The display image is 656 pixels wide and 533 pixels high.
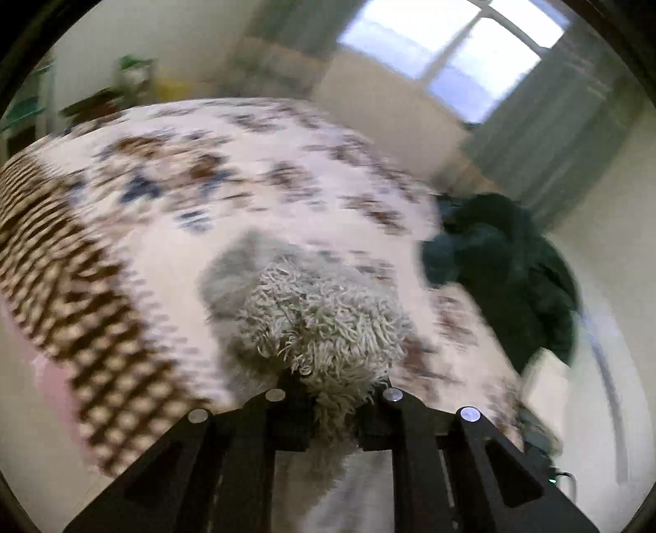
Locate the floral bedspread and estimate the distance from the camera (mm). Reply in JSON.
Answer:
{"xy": [246, 164], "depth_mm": 631}

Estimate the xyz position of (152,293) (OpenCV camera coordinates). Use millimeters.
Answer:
(-242, 35, 287)

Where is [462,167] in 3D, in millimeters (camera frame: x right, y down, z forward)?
(910, -685, 1465)

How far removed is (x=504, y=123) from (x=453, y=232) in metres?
1.09

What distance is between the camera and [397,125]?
1.57 m

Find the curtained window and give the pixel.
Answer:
(452,52)

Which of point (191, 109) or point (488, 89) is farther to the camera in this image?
point (488, 89)

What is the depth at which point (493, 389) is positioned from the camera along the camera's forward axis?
0.57 meters

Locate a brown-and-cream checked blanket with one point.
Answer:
(72, 288)

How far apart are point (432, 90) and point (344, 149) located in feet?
3.58

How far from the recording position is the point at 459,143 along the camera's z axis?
1470 mm

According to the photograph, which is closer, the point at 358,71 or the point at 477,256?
the point at 477,256

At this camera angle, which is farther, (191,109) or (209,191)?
(191,109)

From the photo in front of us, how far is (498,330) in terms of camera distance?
0.72m

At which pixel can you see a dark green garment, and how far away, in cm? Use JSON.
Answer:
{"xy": [507, 272], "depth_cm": 70.2}

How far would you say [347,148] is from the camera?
1.20 metres

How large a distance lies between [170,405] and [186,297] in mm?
154

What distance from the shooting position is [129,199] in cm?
35.3

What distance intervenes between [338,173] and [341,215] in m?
0.29

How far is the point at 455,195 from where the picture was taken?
1.59 m

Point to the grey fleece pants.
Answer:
(325,325)

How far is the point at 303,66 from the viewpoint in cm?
147.5
